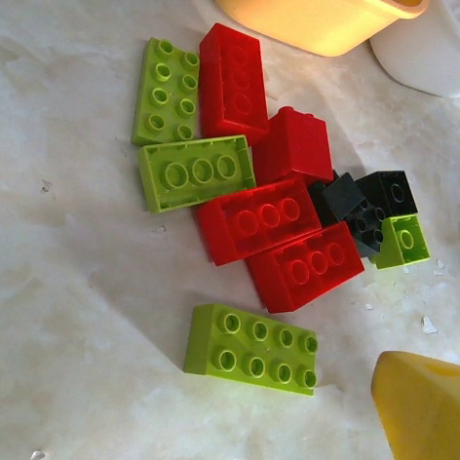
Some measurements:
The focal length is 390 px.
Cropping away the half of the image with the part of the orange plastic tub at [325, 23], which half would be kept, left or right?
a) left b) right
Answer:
a
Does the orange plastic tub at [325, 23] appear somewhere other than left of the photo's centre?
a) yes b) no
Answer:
a
